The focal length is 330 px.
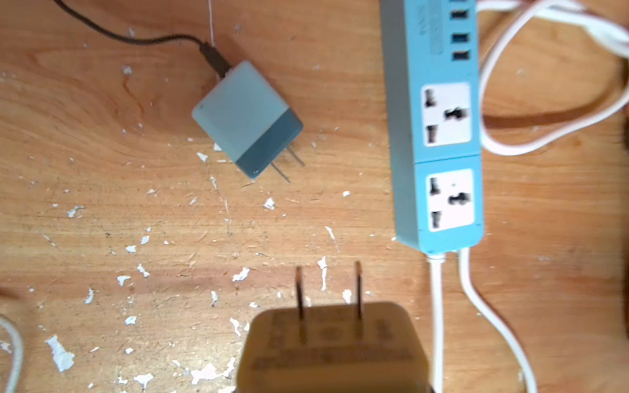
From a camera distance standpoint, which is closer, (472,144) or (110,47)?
(110,47)

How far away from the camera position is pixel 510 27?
226 mm

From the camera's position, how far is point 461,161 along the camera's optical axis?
0.671 feet

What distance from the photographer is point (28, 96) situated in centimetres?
17.6

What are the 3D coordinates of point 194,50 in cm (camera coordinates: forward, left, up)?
(19.3, 6.6, 7.6)

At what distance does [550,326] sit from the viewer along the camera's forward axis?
0.906ft

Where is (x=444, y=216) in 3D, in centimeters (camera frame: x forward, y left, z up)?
(20.5, -8.2, -1.2)

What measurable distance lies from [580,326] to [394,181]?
0.751 feet

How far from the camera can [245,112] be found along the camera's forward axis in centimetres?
17.6

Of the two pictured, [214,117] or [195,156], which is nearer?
[214,117]

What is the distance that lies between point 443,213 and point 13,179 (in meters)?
0.234

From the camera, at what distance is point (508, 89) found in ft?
0.805

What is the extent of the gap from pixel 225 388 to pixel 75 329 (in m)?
0.091

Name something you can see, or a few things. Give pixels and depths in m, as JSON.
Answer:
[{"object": "grey-blue adapter", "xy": [248, 119], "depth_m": 0.176}, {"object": "blue power strip", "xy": [432, 109], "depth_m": 0.198}, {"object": "pale yellow wall charger", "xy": [330, 362], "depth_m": 0.065}]

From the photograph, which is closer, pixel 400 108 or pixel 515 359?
pixel 400 108

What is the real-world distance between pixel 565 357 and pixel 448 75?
26.5cm

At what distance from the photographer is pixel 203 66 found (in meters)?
0.195

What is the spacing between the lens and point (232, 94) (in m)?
0.174
